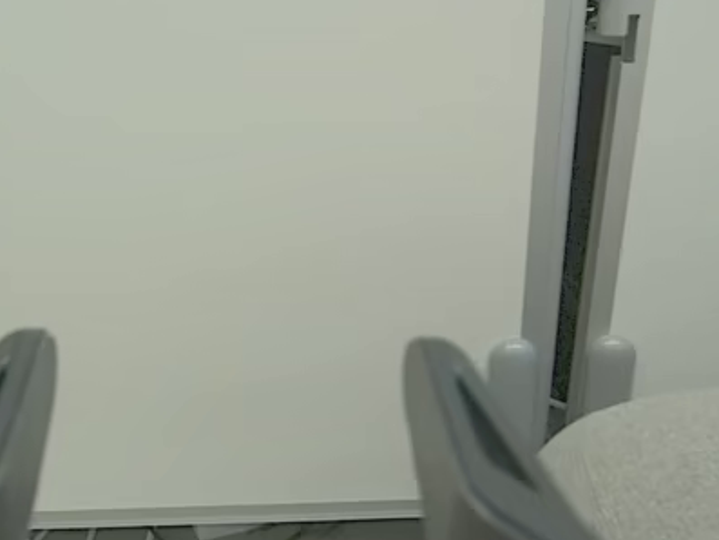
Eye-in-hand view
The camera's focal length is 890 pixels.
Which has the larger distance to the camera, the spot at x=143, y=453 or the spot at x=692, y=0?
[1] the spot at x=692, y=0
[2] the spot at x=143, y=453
[2]
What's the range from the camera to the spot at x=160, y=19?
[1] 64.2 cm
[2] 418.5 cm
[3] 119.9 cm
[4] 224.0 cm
[1]
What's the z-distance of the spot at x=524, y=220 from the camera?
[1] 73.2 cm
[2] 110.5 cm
[1]
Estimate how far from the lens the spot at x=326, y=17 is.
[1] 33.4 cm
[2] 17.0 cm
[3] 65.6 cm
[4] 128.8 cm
[3]
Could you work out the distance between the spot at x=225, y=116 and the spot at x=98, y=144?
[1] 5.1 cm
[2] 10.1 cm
[2]
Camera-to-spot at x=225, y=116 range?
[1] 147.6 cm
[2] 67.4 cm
[2]
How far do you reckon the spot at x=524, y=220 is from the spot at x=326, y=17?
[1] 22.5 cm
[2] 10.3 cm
[1]
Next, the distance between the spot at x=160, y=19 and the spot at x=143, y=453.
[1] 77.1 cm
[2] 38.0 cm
[2]
